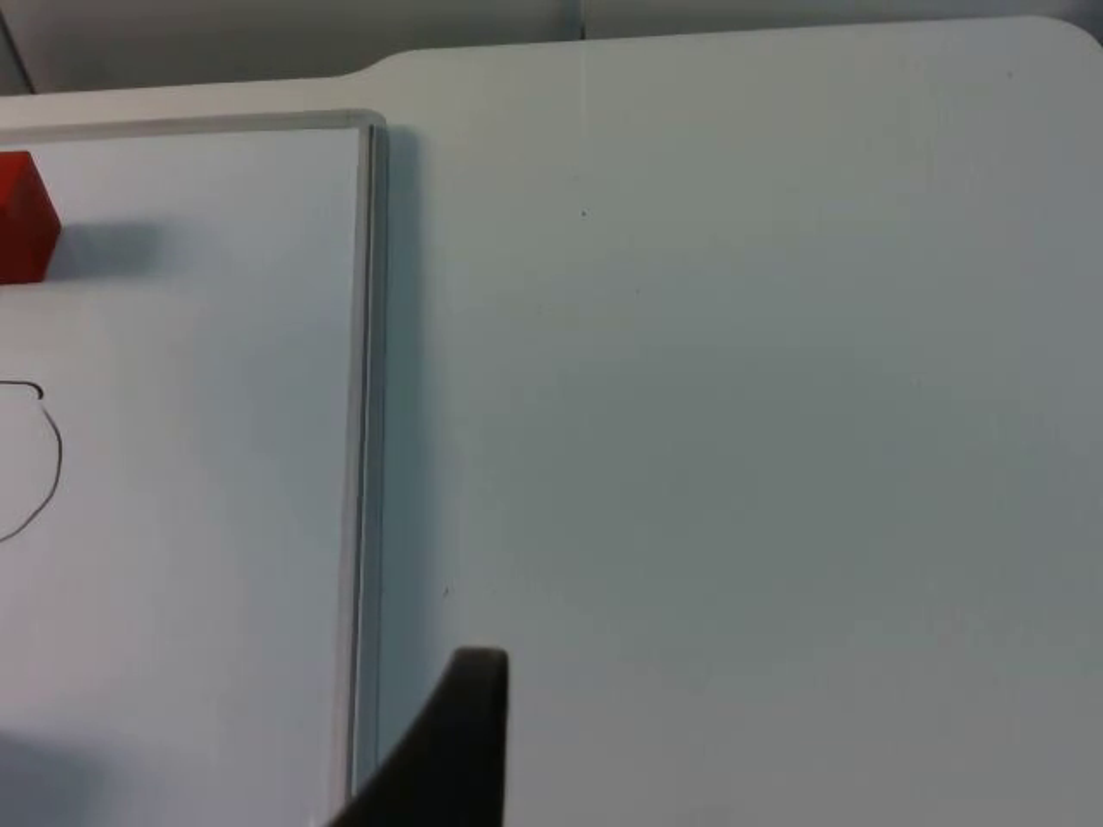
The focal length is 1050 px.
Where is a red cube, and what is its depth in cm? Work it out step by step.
Location: (28, 219)
Opposite edges: (30, 154), (30, 281)
Span in the image = 281 - 154 = 127 px
Actual span: about 6.6 cm
Distance from the camera = focal length * actual span / span in the image = 1050 * 6.6 / 127 = 54.6 cm
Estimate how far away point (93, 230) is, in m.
0.588
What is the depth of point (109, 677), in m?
0.412
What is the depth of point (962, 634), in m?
0.424
